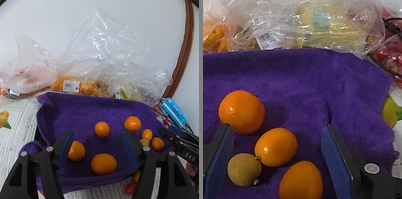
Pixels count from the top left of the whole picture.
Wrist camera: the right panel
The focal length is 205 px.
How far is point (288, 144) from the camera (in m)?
0.158
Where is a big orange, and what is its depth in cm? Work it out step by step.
Location: (242, 112)
Edges: (223, 98), (261, 125)
Size in pixels = sqrt((261 - 223)^2 + (125 - 98)^2) = 47 px
Physical size ≈ 4.4 cm
Depth = focal length * physical size / size in pixels = 205 * 4.4 / 47 = 19.2 cm
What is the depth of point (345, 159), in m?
0.081
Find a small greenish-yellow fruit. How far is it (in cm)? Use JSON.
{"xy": [244, 169], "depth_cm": 14.8}
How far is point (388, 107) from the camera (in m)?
0.204
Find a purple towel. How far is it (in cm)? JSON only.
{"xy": [291, 76], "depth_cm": 26.0}
